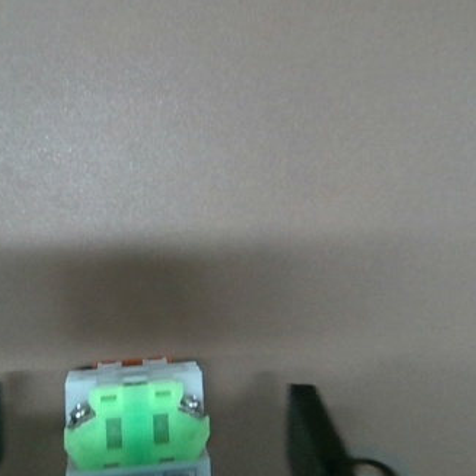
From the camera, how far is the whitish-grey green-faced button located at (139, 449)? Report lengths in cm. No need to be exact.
15
